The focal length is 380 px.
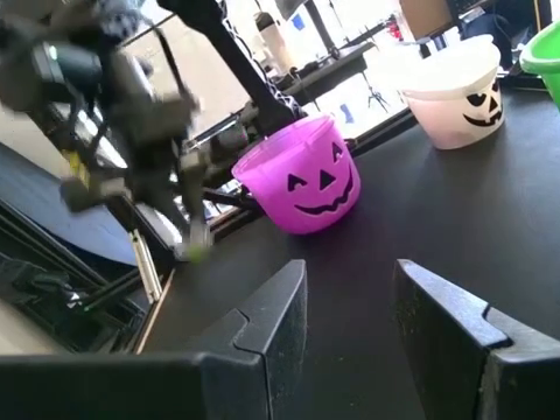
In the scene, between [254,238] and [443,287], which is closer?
[443,287]

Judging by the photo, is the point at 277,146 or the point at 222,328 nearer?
the point at 222,328

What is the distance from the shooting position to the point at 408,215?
0.461 m

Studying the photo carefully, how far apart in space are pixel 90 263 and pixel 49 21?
2771mm

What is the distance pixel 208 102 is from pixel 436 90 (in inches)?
113.89

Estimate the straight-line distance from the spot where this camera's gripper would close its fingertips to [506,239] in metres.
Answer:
0.288

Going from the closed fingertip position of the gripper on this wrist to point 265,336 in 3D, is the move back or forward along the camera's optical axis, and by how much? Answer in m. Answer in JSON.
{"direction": "back", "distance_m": 0.045}

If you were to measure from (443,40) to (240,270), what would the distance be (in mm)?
2362

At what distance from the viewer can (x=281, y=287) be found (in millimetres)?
84

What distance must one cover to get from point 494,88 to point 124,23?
0.472 metres

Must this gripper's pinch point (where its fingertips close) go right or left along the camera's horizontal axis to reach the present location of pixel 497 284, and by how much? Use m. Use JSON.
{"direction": "right", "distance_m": 0.156}

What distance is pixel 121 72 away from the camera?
398 millimetres

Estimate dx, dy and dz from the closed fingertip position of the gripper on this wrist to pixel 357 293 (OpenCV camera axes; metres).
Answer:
(0.060, 0.069, 0.282)

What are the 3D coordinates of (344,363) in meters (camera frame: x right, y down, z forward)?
(0.055, 0.131, 0.318)

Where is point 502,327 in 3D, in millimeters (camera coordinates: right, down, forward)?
(39, 21, 62)

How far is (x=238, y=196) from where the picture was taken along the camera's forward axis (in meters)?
0.779

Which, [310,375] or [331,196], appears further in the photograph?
[331,196]

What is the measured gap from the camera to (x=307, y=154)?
0.494 metres

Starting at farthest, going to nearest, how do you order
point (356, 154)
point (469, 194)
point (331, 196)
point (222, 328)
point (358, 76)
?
point (358, 76) > point (356, 154) > point (331, 196) > point (469, 194) > point (222, 328)

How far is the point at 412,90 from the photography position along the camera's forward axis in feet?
1.766

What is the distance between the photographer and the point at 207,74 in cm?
309.4

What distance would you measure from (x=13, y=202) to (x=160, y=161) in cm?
282.2

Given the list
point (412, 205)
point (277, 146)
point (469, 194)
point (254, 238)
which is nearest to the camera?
point (469, 194)

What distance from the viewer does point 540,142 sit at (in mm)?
427

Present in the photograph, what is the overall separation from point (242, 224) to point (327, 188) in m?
0.311

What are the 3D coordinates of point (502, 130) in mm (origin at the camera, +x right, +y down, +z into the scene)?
(315, -114, 506)

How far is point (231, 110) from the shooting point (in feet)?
10.488
